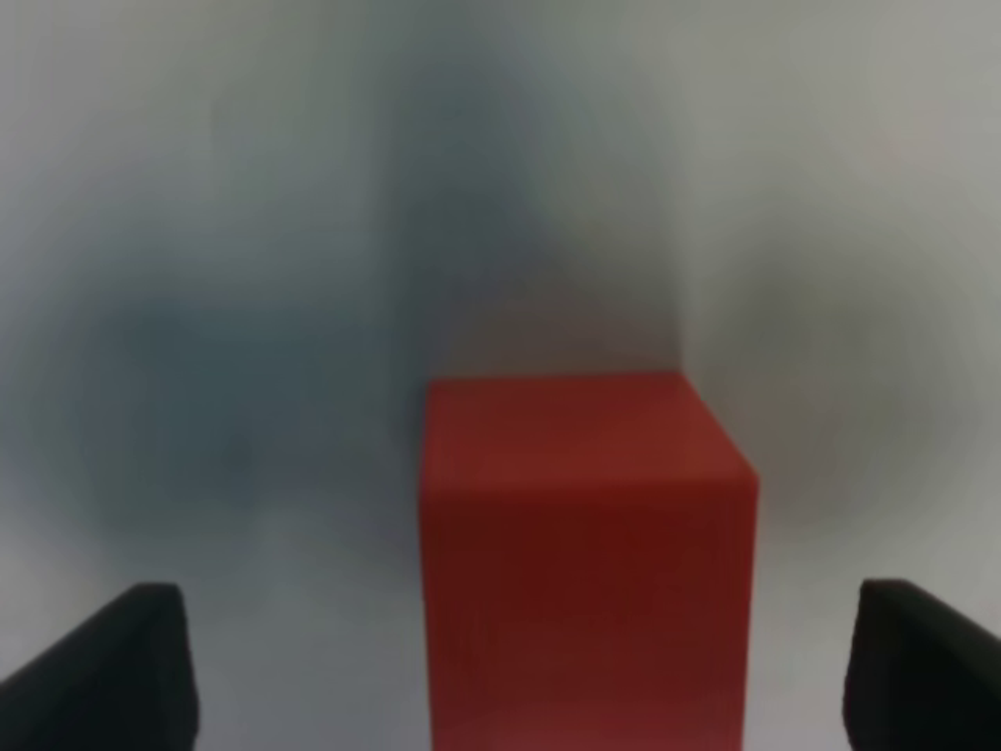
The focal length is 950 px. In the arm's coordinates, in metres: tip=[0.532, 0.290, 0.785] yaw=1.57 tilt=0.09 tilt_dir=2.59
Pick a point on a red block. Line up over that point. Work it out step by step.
Red block: at (588, 549)
Where the gripper would land: (535, 612)
Gap right in the image ≈ 0.006 m
Gap up in the image ≈ 0.010 m
Image right, in the arm's axes = (cos(yaw), sin(yaw)) = (cos(1.57), sin(1.57)) = (0.001, 1.000)
Image up, in the arm's axes = (-sin(yaw), cos(yaw)) = (-1.000, 0.001)
Move = gap right × image right + gap up × image up = 0.006 × (0.001, 1.000) + 0.010 × (-1.000, 0.001) = (-0.010, 0.006) m
Target = tip + move = (0.532, 0.290) + (-0.010, 0.006) = (0.522, 0.296) m
Length of the move = √((-0.010)² + 0.006²) = 0.012 m
Already lined up (within 0.02 m)? 0.012 < 0.02, so yes
